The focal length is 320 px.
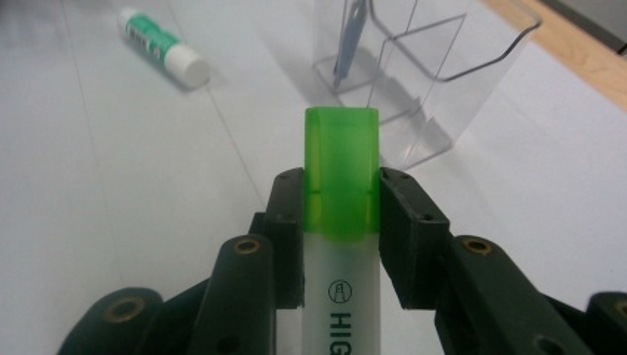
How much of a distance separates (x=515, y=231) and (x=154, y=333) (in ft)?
0.72

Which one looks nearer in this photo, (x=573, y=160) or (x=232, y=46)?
(x=573, y=160)

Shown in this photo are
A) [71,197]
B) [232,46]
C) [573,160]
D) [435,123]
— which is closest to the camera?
[435,123]

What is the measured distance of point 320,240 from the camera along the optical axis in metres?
0.09

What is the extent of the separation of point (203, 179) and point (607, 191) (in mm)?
282

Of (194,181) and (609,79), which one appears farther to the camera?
(609,79)

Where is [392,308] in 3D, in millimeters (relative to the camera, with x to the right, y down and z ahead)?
(45, 74, 181)

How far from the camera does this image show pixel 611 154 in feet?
0.79

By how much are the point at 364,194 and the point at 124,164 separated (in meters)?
0.20

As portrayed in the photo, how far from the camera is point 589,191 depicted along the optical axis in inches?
8.83

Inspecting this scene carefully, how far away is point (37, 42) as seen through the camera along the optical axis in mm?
284

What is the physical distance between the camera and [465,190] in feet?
0.73

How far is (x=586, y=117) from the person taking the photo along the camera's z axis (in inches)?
10.24

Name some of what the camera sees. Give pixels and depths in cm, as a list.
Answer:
- green-capped highlighter (342,185): 9.2 cm
- organizer (414,74): 16.2 cm

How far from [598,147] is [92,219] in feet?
1.20

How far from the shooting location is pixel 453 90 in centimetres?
16.3

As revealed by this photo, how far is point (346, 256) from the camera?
0.293 ft

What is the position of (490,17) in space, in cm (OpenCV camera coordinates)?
(9.9, -8.9, 17.8)
